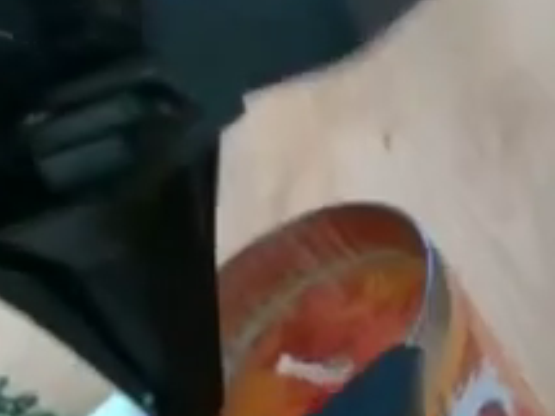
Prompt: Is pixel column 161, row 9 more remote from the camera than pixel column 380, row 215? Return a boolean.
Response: false

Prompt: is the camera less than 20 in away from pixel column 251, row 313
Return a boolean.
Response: true

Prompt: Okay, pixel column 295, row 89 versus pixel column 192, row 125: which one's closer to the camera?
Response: pixel column 192, row 125

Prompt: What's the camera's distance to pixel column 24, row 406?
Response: approx. 19.1 in

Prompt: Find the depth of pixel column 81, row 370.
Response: approx. 20.5 in

